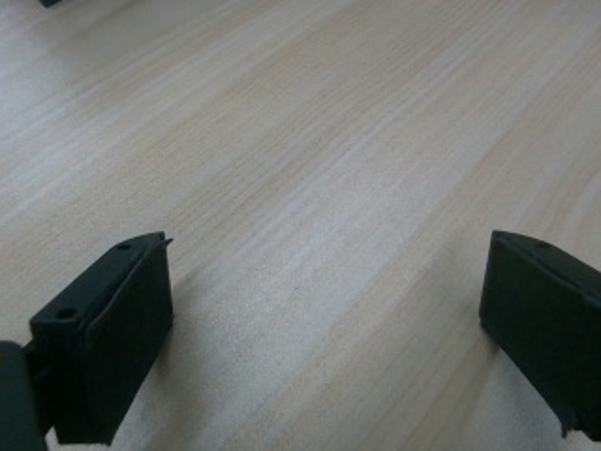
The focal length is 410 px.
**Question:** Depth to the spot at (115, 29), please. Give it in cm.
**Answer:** The depth is 15.8 centimetres.

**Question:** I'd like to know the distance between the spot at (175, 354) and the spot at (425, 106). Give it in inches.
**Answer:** ~4.4 inches

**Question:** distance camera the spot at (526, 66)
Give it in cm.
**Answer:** The depth is 15.2 centimetres.

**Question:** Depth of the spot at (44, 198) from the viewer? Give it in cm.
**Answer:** That's 11.9 centimetres.

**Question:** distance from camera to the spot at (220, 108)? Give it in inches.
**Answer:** The spot at (220, 108) sits about 5.5 inches away.

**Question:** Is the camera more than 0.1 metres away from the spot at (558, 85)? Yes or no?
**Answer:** Yes

